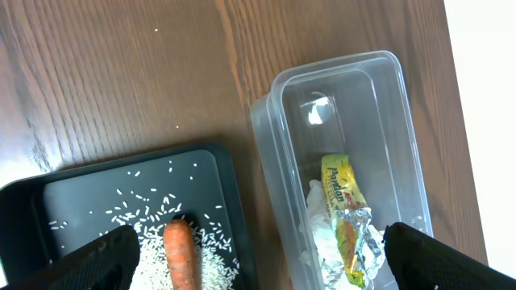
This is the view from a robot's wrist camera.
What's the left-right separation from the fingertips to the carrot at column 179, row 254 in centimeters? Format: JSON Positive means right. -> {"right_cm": -7.6}
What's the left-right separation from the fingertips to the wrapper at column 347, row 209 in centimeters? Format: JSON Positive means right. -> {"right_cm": 9.9}
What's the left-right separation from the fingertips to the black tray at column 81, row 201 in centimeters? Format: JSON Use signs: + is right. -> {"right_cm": -16.9}
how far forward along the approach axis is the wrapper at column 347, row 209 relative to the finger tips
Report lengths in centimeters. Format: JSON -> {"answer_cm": 16.1}
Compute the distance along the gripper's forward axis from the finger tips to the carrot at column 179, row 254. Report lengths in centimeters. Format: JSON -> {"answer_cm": 10.7}
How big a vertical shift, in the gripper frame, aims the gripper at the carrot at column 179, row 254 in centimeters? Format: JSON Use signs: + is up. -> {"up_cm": -13.1}
